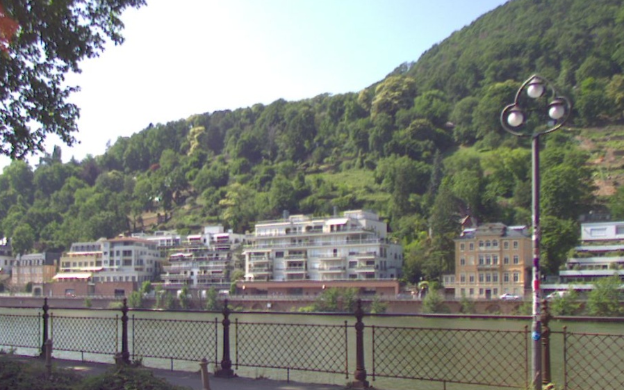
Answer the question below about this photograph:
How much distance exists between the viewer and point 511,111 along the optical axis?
9.27 metres

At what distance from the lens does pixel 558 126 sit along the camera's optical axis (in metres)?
8.91

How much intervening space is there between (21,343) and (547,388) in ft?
35.5

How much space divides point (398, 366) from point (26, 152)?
1703 cm

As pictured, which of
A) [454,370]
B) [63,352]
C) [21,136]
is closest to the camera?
[454,370]

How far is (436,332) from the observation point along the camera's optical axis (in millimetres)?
9854

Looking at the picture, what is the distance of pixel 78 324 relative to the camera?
1355cm

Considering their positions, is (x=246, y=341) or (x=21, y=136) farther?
(x=21, y=136)

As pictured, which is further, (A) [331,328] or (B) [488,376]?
(A) [331,328]

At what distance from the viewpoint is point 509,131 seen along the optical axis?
29.8 feet

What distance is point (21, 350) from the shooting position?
1424 centimetres

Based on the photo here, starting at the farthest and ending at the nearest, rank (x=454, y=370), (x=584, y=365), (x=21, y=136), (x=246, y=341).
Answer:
1. (x=21, y=136)
2. (x=246, y=341)
3. (x=454, y=370)
4. (x=584, y=365)

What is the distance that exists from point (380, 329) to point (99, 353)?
6.10 meters

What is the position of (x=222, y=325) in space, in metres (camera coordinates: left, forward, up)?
(1.50, 11.56, -2.13)

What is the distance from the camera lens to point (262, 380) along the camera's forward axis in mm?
11152

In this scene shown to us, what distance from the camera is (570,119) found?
8982mm

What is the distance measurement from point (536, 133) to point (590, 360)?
2693 millimetres

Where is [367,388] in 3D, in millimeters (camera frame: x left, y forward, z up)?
(-787, 10138, -2727)

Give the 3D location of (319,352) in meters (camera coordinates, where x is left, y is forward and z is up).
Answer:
(-0.12, 10.65, -2.34)

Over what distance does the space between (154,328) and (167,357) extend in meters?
0.60

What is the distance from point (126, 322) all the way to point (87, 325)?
3.37 feet

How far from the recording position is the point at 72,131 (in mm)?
21883

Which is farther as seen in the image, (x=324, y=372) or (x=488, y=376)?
(x=324, y=372)
